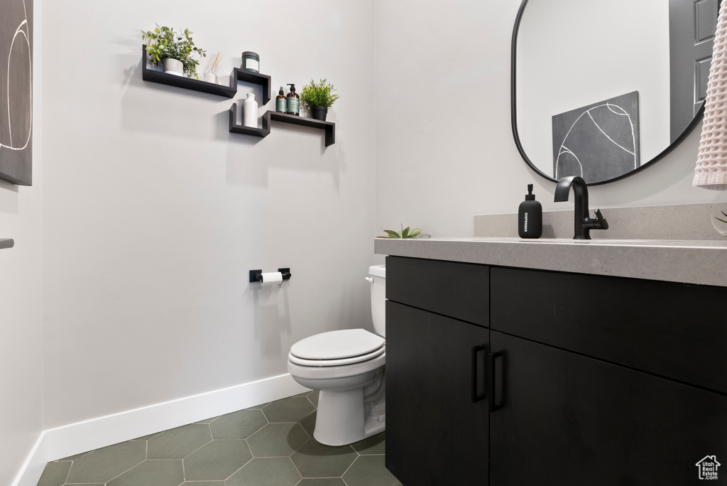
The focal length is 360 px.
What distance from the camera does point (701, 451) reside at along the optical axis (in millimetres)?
583

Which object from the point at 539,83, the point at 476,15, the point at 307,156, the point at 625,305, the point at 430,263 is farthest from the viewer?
the point at 307,156

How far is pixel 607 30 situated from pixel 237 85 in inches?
65.8

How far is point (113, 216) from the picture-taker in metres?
1.66

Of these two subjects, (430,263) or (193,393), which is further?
(193,393)

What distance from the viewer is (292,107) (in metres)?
2.04

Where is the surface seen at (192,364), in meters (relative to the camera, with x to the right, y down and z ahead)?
(-0.88, 0.62, 1.86)

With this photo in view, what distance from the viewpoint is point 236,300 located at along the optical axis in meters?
1.97

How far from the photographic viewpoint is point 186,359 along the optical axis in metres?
1.84

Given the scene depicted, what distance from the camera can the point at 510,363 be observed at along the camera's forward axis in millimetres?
875

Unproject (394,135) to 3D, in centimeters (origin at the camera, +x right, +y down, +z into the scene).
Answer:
(19, -68, 228)

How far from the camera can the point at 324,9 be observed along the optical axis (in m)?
2.24

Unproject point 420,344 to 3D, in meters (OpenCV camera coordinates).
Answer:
(0.18, 0.32, 1.14)

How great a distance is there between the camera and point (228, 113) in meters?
1.93

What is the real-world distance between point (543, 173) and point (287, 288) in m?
1.45

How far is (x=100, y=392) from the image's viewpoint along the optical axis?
1.65 metres

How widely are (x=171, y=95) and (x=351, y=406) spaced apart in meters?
1.72

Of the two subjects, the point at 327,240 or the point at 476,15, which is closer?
the point at 476,15

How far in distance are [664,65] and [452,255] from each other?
0.90 metres

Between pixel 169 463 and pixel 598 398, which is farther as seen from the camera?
pixel 169 463

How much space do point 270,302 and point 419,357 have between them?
3.83 feet

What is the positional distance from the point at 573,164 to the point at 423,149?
861 mm

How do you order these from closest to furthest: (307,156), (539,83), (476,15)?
(539,83)
(476,15)
(307,156)
